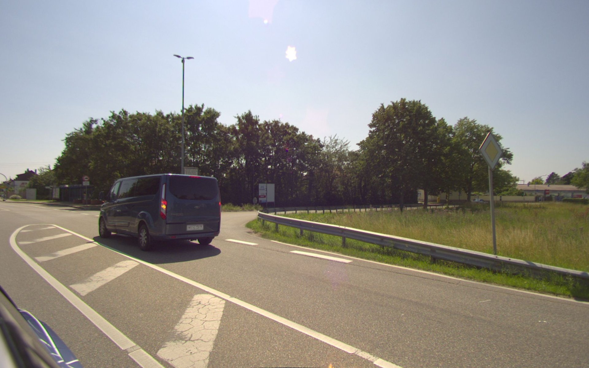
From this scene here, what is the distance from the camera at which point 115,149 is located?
108 feet

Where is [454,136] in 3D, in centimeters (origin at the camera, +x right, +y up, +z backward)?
(2317, 638, -4318)

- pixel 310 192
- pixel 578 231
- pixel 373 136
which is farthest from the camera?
pixel 310 192

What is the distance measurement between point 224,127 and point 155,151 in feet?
34.0

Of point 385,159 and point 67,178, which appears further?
point 67,178

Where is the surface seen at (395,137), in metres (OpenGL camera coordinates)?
(12.97, 5.41, -37.66)

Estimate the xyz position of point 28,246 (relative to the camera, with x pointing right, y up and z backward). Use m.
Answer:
(-7.11, -1.68, -8.32)

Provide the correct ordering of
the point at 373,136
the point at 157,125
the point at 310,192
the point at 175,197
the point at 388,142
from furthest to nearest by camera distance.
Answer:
the point at 310,192 → the point at 373,136 → the point at 388,142 → the point at 157,125 → the point at 175,197

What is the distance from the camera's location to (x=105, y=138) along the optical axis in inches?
1323

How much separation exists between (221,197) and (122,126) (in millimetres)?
34764

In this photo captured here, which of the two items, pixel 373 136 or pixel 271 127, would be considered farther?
pixel 271 127

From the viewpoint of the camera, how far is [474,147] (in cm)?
5282

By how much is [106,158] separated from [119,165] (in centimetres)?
442

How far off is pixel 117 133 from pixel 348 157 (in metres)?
33.9

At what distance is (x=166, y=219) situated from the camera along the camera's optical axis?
6.92 meters

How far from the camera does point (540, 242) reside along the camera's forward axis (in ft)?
34.2

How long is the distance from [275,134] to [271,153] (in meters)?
2.65

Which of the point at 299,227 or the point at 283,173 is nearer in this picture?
the point at 299,227

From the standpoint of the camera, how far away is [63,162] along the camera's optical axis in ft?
147

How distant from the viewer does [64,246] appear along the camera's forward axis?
332 inches

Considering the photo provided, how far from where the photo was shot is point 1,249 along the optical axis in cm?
784

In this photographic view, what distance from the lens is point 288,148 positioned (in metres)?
48.3

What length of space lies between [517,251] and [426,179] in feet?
99.9
